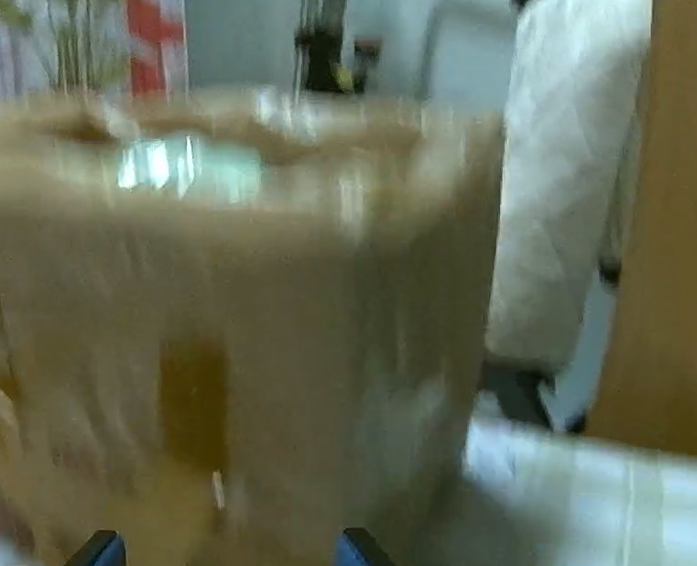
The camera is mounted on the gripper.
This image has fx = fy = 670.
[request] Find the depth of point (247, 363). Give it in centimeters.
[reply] 21.2
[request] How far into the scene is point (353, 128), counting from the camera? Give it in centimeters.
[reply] 38.8
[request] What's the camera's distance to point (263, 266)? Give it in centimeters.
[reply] 19.7
